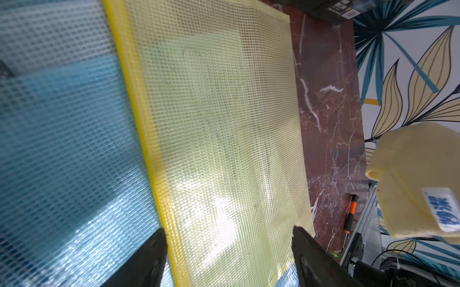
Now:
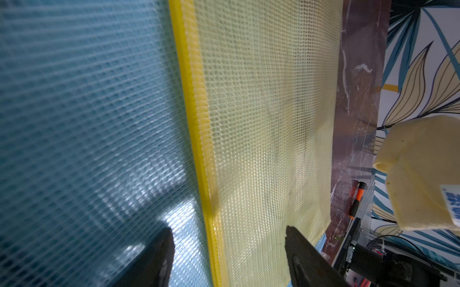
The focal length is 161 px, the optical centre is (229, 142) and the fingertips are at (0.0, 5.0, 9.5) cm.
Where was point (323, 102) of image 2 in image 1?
[283, 124]
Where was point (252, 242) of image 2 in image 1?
[214, 251]
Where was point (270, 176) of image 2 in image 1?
[228, 191]
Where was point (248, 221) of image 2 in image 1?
[208, 231]
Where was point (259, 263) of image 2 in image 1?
[225, 271]
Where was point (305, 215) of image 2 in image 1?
[281, 228]
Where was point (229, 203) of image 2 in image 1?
[184, 215]
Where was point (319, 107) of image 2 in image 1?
[280, 129]
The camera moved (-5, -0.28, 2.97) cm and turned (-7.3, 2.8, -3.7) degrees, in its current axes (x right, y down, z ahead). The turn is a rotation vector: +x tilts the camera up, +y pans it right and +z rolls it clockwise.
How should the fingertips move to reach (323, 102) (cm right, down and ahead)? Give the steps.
In image 1: (283, 124)
Lens distortion: small
With the camera's turn undone = (283, 124) rotated by (7.3, -2.8, 3.7) degrees = (277, 107)
Shift in x = 277 − 323 = -46 px
Pixels from centre = 277 − 229 = 48 px
Depth = (focal length × move right − pixels from centre × move ahead) ÷ shift = (161 × (-5) − 48 × 2.97) ÷ (-46) = (-805 − 142.56) ÷ (-46) = -947.56 ÷ (-46) = 20.6 cm
Right of the camera ≈ 12.0 cm
Down from the camera ≈ -4.9 cm
Offset = (right, down, depth) − fingertips = (12.0, -4.9, 20.6) − (0.0, 5.0, 9.5) = (12.0, -9.9, 11.1) cm
Would closing now pinch that exact spot? no
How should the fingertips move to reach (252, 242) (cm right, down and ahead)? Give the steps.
In image 1: (214, 251)
Lens distortion: small
With the camera's turn undone = (214, 251) rotated by (7.3, -2.8, 3.7) degrees = (201, 223)
Shift in x = 201 − 252 = -51 px
Pixels from centre = 201 − 229 = -28 px
Depth = (focal length × move right − pixels from centre × move ahead) ÷ shift = (161 × (-5) − (-28) × 2.97) ÷ (-51) = (-805 − (-83.16)) ÷ (-51) = -721.84 ÷ (-51) = 14.2 cm
Right of the camera ≈ 2.0 cm
Down from the camera ≈ 8.2 cm
Offset = (right, down, depth) − fingertips = (2.0, 8.2, 14.2) − (0.0, 5.0, 9.5) = (2.0, 3.2, 4.7) cm
Would closing now pinch that exact spot? no
